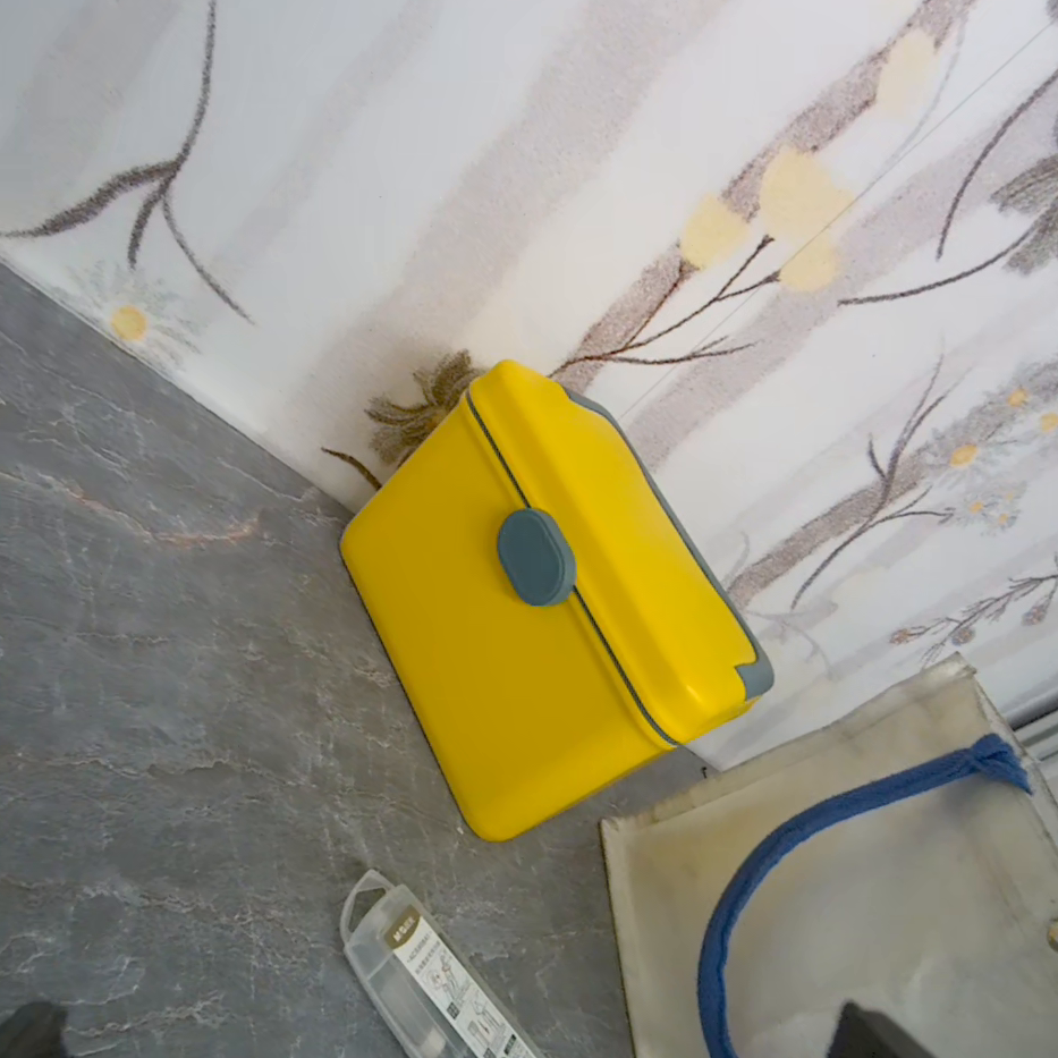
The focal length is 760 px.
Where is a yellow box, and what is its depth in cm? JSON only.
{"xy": [572, 646], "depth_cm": 36.9}
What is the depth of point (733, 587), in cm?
64.3
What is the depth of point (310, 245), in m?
0.437
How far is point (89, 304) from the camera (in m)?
0.437
